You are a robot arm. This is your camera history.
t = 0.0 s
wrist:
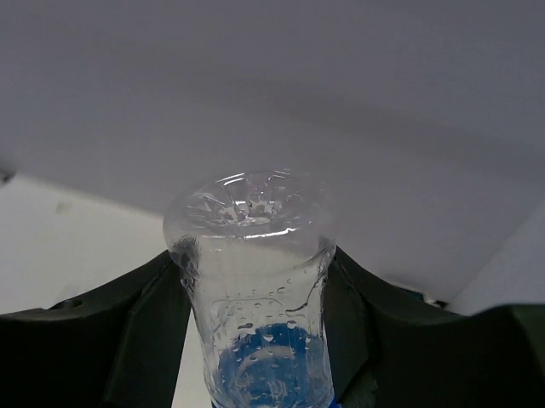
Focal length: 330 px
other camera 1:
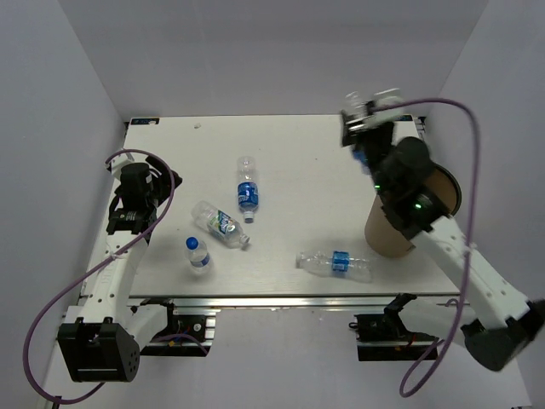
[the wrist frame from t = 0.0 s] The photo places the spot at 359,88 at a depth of 51.6 cm.
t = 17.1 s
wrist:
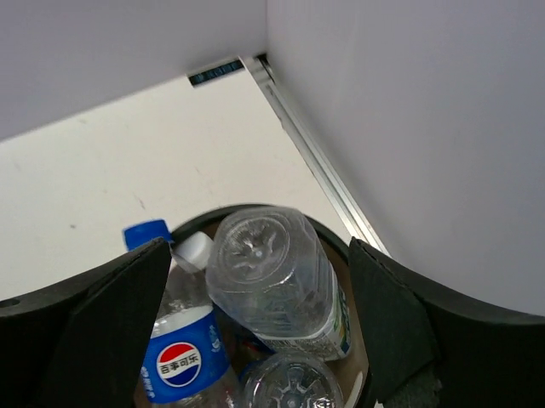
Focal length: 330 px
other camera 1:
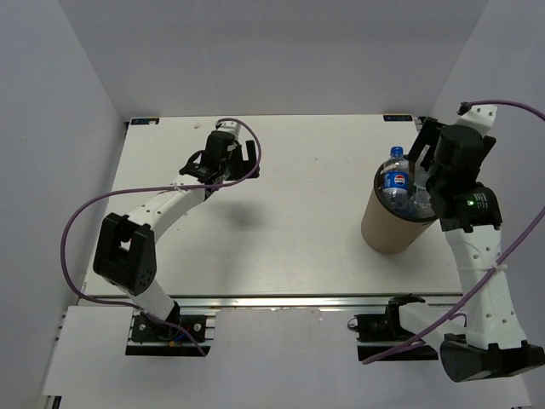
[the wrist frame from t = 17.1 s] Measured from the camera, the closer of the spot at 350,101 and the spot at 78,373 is the spot at 78,373.
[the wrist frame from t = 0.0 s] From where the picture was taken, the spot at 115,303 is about 7.6 cm away.
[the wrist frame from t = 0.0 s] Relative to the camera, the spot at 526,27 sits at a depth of 42.3 cm.
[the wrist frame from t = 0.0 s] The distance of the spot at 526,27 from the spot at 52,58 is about 74.9 cm.
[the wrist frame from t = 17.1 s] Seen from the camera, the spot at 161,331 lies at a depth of 20.3 cm.
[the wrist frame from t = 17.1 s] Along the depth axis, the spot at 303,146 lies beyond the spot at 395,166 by 15.8 cm.
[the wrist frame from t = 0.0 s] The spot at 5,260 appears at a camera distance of 56.9 cm.
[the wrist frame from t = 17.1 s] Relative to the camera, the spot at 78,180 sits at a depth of 56.2 cm.
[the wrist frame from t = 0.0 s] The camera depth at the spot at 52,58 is 60.0 cm.
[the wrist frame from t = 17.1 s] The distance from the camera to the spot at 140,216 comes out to 53.7 cm.
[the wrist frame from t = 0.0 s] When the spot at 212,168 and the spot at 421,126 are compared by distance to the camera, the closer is the spot at 421,126.
